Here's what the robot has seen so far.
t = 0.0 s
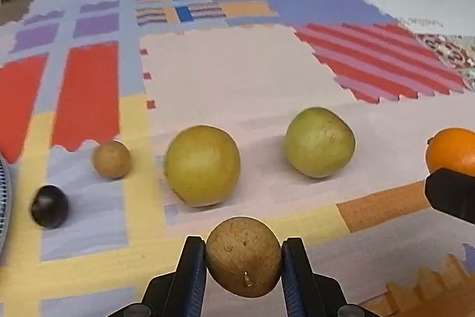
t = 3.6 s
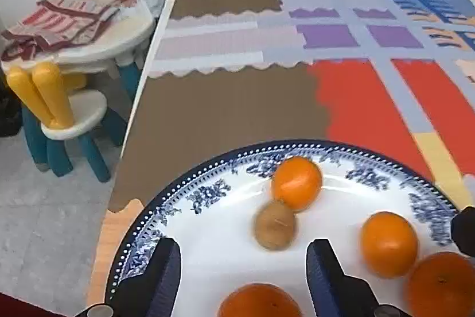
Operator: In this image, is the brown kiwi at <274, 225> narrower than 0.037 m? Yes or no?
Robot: yes
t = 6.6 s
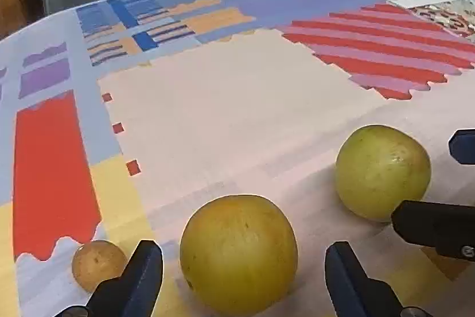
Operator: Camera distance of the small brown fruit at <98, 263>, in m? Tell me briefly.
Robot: 0.144 m or so.
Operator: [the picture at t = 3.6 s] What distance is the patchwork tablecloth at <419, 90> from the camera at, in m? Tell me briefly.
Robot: Maybe 0.311 m.
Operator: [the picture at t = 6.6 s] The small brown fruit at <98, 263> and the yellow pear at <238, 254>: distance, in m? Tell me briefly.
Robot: About 0.068 m apart.
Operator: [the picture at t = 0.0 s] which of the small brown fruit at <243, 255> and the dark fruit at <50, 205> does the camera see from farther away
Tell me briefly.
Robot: The dark fruit is further away.
